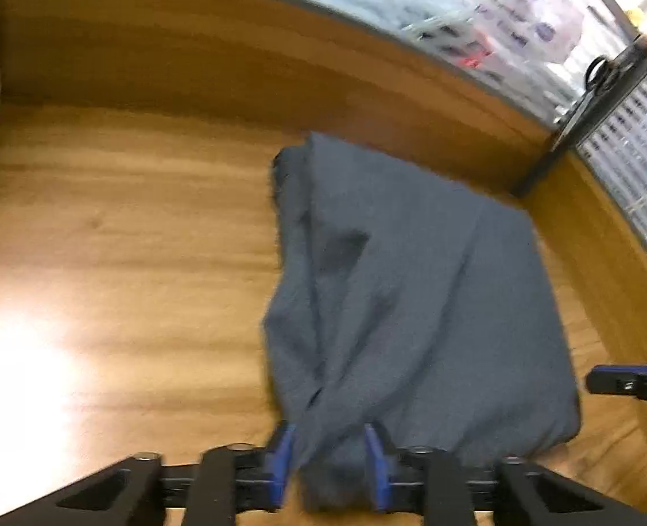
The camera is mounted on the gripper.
| farther from viewpoint the wooden desk near (79,282) vs the point at (100,395) | the wooden desk near (79,282) |
| distance from camera to the point at (204,376) | 221 mm |
| closest to lens, the point at (386,140) or the point at (268,383) | the point at (268,383) |
| d_depth(the point at (65,95), the point at (193,486)) | 243 mm |
| depth reading for the point at (247,32) | 343 mm |
| the point at (247,32) distance from the wooden desk near (79,282) | 259 mm |
